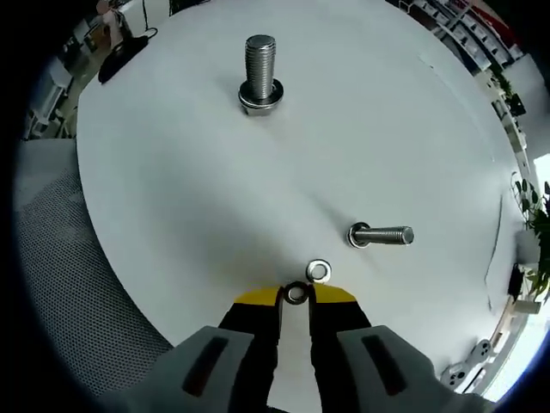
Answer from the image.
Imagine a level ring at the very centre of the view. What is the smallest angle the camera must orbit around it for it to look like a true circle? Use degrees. 8
